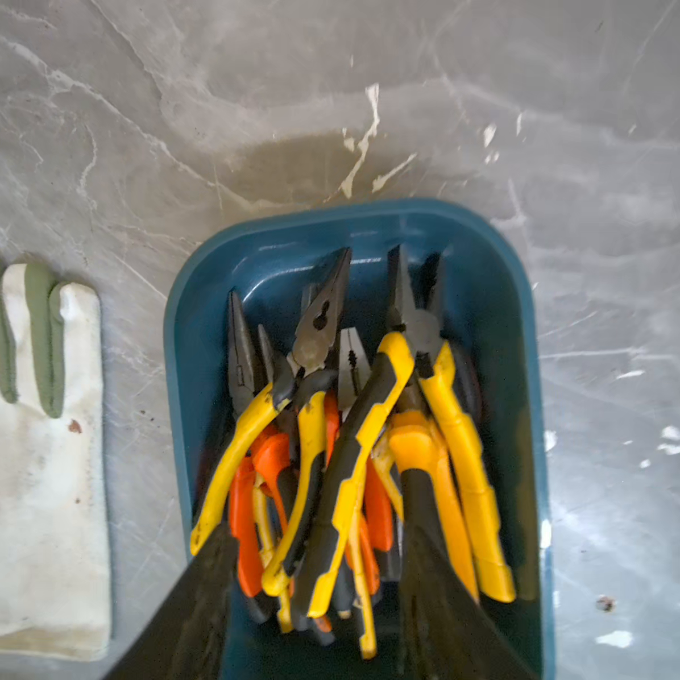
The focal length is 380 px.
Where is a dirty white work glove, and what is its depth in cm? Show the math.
Location: (3, 335)
Edge pixels: (0, 263), (15, 652)
Size in the image = sqrt((15 - 0)**2 + (652 - 263)**2) = 389 px
Physical size ~ 25.2 cm
Depth = focal length * physical size / size in the image = 380 * 25.2 / 389 = 24.6 cm
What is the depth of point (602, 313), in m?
0.21
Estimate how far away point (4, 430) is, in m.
0.26
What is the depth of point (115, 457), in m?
0.26
